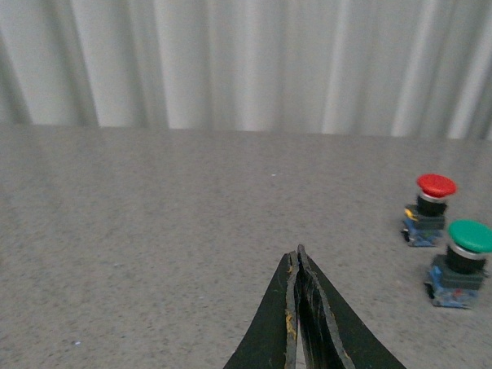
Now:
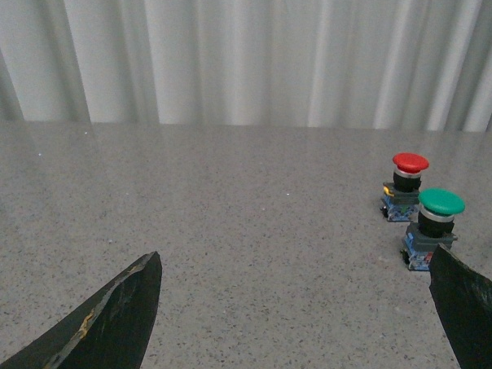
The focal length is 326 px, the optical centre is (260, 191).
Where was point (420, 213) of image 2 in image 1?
[449, 248]
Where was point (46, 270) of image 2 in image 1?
[49, 298]
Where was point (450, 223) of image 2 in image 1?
[482, 260]
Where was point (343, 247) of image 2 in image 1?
[362, 276]
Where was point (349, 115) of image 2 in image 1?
[366, 121]
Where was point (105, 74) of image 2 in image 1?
[114, 77]
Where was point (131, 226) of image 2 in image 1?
[138, 247]
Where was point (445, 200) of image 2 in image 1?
[478, 235]
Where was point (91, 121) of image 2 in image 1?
[100, 125]
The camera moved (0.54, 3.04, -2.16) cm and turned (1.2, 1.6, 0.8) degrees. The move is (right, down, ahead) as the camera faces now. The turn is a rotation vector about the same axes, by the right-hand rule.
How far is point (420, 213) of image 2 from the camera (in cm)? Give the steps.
Match in image 1: (449, 248)
Lens distortion: small
Corrected for the turn = (449, 248) rotated by (-1.2, -1.6, -0.8) degrees = (439, 252)
Shift in y = 252 - 213 = 39 px
Pixels from centre = 252 - 191 = 61 px
Depth = (focal length × move down - pixels from centre × move ahead) / shift = (326 × 3.04 - 61 × (-2.16)) / 39 = (991.04 - (-131.76)) / 39 = 1122.8 / 39 = 28.8 cm
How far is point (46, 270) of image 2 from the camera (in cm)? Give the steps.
Match in image 1: (49, 298)
Lens distortion: small
Corrected for the turn = (49, 298) rotated by (-1.2, -1.6, -0.8) degrees = (36, 311)
Shift in y = 311 - 270 = 41 px
Pixels from centre = 311 - 191 = 120 px
Depth = (focal length × move down - pixels from centre × move ahead) / shift = (326 × 3.04 - 120 × (-2.16)) / 41 = (991.04 - (-259.2)) / 41 = 1250.24 / 41 = 30.5 cm
